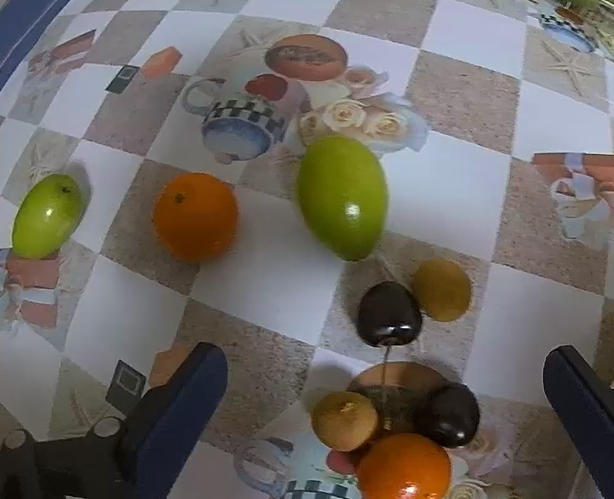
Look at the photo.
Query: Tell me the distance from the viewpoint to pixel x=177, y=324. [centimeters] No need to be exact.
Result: 17 centimeters
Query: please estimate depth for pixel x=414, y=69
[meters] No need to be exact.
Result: 0.20 meters
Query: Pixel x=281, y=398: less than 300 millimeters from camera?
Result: Yes
